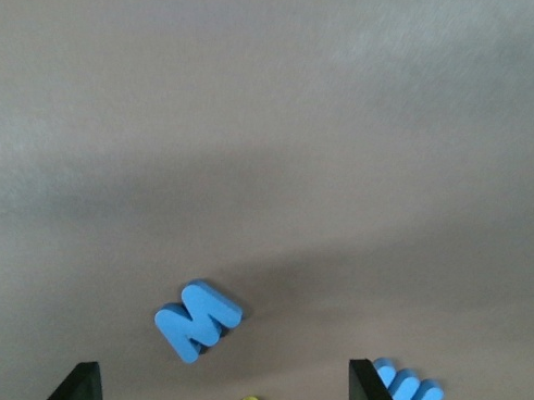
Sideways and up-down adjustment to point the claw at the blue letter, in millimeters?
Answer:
left 16 and up 2
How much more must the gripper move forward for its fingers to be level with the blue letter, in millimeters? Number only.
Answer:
46
